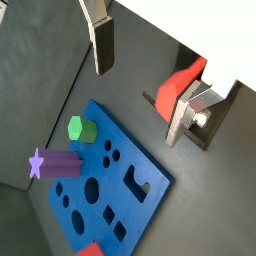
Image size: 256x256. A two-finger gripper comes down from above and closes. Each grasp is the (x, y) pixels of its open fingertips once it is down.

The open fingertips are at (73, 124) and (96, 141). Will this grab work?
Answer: Yes

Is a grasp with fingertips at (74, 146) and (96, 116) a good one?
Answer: No

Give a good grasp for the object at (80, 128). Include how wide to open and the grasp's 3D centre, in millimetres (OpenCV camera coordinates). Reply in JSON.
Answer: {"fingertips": [[82, 148], [88, 113]], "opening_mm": 59, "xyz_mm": [-87, 3, 343]}

